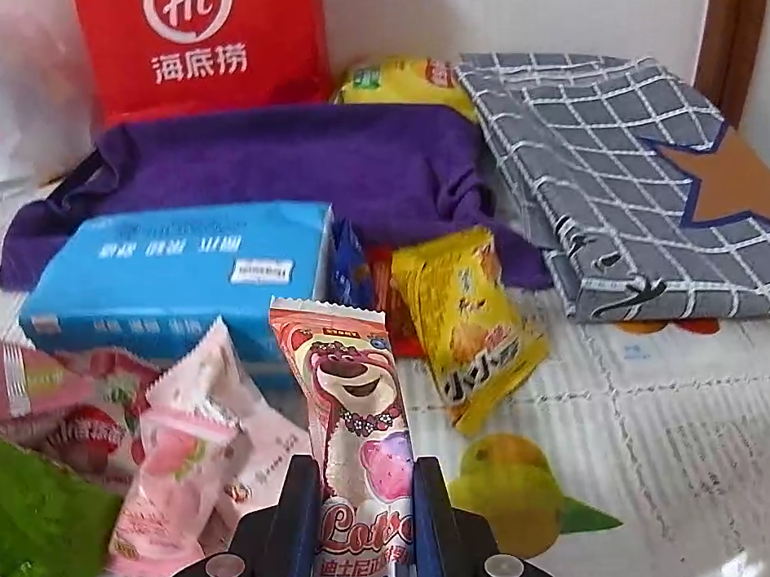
**Question:** If the image were flipped left-to-right, on which side of the green packet seen at [48, 522] would the yellow snack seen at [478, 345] be, right or left?
**Answer:** left

**Question:** After rotating the picture half a turn, is the yellow snack on the right or left of the blue tissue pack?
**Answer:** left

**Question:** Splitting the image down the middle and listing items per half, on which half's list, right or left, does the green packet seen at [48, 522] not appear?
**Answer:** right

